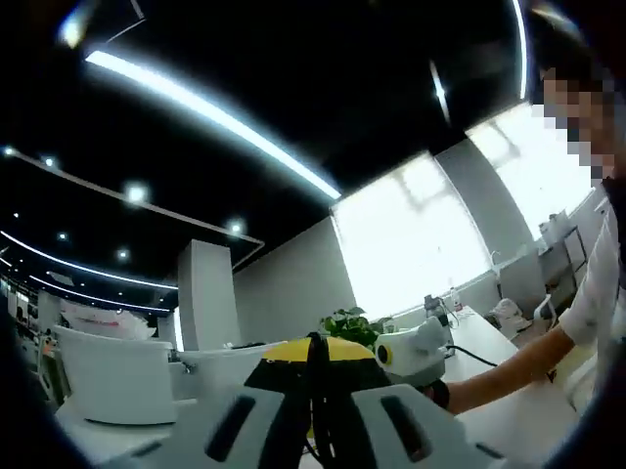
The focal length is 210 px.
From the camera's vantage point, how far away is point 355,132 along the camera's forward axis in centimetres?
234.8

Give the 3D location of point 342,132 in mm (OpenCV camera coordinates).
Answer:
(284, -1313, 2310)

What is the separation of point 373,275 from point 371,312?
1.621ft

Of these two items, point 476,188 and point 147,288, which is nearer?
point 476,188

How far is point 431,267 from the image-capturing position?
2.210 m

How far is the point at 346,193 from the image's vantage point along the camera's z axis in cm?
317.0

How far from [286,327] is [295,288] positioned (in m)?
0.699

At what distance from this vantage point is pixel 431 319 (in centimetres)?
19.1

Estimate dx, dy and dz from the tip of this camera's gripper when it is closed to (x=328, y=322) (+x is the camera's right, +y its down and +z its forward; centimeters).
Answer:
(4.2, 35.3, 80.0)

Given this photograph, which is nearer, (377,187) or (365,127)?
(365,127)

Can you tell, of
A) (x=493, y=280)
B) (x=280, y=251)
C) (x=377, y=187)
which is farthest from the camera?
(x=280, y=251)

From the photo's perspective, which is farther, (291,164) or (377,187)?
(377,187)

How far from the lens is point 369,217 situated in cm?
288.9

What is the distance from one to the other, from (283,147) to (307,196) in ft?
4.234

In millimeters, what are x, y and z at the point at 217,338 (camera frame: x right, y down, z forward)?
(-1413, 1388, 2352)

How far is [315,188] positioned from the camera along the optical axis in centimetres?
299.0

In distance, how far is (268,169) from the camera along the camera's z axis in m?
2.489

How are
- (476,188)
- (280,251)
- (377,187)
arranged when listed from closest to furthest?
(476,188) → (377,187) → (280,251)

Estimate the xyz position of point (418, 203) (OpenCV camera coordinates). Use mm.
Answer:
(1310, -460, 2506)

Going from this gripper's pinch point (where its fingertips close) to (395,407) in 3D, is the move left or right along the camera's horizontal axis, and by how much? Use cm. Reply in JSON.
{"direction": "right", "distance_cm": 2.6}

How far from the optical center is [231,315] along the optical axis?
274.5 cm

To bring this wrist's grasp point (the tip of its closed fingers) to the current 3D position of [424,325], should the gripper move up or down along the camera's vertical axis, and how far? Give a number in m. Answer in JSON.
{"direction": "down", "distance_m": 0.044}

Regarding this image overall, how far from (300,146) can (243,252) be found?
2.496 meters

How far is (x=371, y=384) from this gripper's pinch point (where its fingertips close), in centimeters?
6.7

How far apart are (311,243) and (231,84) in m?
2.578

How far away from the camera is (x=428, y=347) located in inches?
6.92

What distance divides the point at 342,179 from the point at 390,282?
5.422 ft
